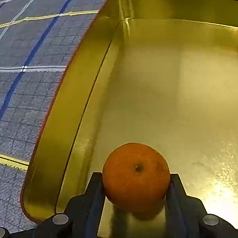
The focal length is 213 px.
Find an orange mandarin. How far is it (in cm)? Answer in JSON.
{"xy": [136, 175], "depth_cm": 10.2}
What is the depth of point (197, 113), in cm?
16.9
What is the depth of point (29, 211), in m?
0.106
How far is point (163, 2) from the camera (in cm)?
20.1
